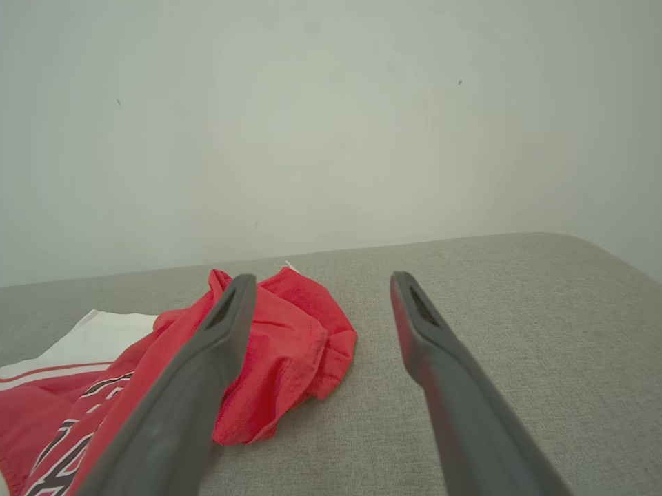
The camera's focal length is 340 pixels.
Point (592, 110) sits 21.6in from the camera.
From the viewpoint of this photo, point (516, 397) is 8.5in away.
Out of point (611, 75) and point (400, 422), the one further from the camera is point (611, 75).
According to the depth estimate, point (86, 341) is 12.8in from the camera.
